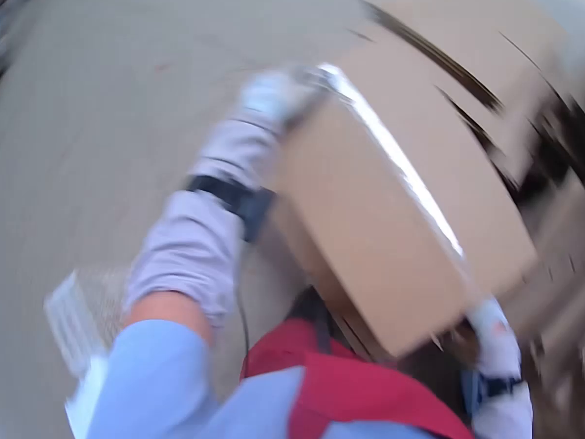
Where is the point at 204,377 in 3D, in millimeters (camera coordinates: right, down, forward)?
(-66, 110, 187)

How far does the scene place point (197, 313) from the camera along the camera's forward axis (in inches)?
9.69

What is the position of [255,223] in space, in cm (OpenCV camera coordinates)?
(-4.4, 0.5, 36.3)

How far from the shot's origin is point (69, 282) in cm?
90.8

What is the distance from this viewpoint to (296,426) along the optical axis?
0.171m

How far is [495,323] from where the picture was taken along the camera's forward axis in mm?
356

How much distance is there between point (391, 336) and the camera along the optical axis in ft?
1.191

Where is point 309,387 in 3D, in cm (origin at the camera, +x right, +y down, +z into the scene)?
(1.2, 13.6, 21.7)

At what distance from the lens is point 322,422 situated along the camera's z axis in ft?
0.582

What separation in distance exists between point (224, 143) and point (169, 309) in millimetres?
191

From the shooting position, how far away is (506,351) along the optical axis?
32.4 centimetres

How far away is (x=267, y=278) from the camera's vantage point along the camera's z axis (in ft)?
3.834

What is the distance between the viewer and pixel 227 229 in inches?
12.37
